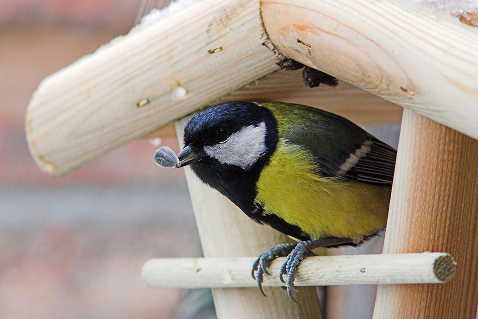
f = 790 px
Input: Judging from the image, how far is the great tit bird @ column 293, row 174 from the spot at pixel column 64, row 91? No need to be exact.
Output: 10 centimeters
Input: Depth to the wooden perch dowel @ column 307, row 270, please. No need to be exact.
Output: 29 centimeters
Input: What is the depth value of the spot at pixel column 64, row 91? No need to be exact.
Output: 32 centimeters
Input: I need to know: is the great tit bird @ column 293, row 174 over 60 centimeters from the camera?
Output: No
Input: How far into the scene is the spot at pixel column 225, row 16, counting from the camera? No need to be exact.
Output: 29 centimeters
